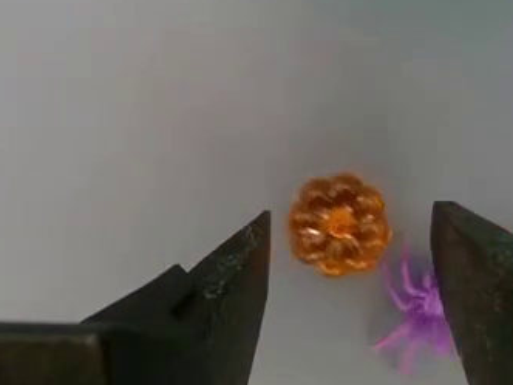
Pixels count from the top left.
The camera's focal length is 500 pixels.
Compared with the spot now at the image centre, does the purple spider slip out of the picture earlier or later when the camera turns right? later
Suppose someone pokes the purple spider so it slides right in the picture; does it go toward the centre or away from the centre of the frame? away from the centre
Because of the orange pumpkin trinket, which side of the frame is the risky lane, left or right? right
